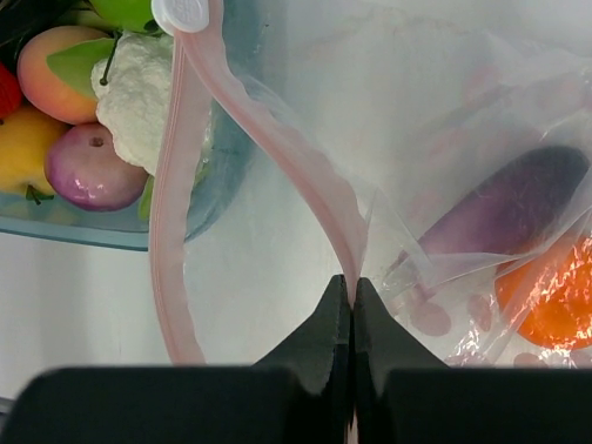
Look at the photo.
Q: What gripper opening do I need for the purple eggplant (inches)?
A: around 2.1 inches
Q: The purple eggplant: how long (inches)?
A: around 4.2 inches
